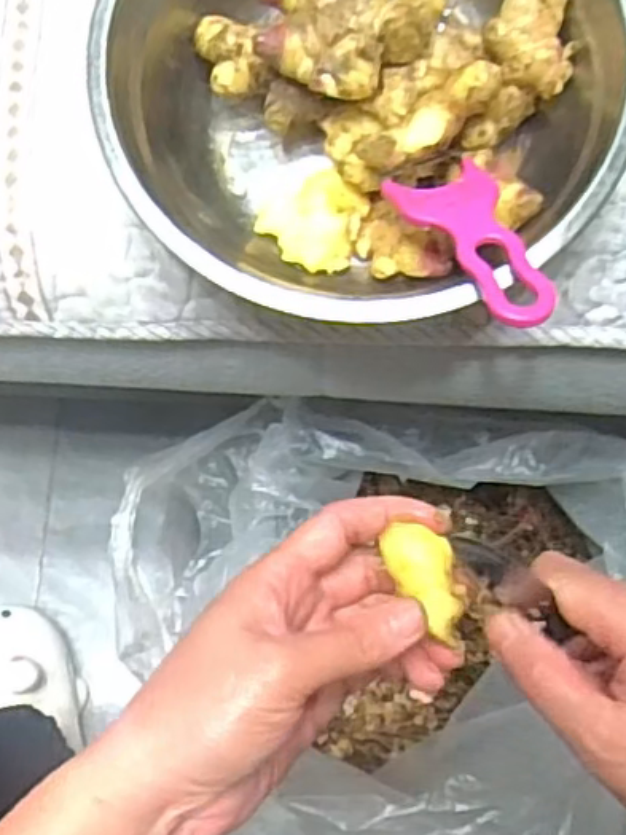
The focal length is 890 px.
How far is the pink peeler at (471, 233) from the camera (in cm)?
34.5
